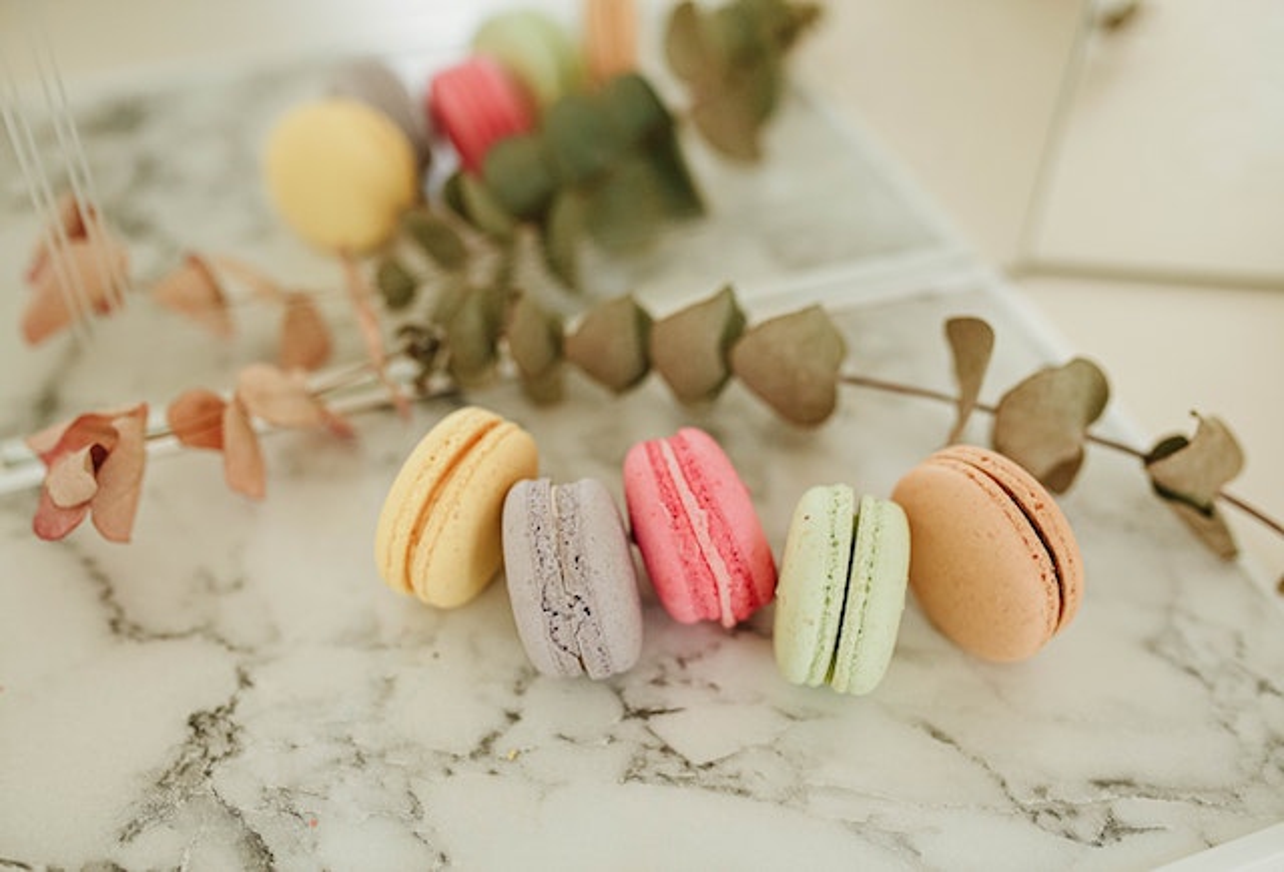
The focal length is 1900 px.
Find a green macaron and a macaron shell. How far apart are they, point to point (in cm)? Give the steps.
Green macaron: at (841, 590), depth ≈ 40.1 cm
Macaron shell: at (813, 584), depth ≈ 40.0 cm
Difference across the image ≈ 0.6 cm
Depth difference = 40.1 - 40.0 = 0.1 cm
Distance = √(difference across the image² + depth difference²) = √(0.6² + 0.1²) = 0.6 cm
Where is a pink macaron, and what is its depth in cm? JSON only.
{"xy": [697, 530], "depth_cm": 41.5}
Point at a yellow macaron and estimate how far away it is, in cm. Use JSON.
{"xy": [452, 508], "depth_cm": 41.8}
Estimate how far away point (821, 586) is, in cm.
40.0
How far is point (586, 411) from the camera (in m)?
0.50
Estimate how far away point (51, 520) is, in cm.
43.5
